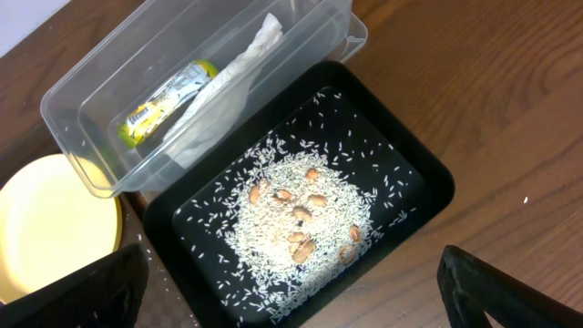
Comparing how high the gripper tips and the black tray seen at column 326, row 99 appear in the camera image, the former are lower.
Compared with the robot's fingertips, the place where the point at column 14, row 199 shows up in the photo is higher.
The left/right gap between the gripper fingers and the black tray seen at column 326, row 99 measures 41 mm right.
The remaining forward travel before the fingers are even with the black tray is 266 mm.
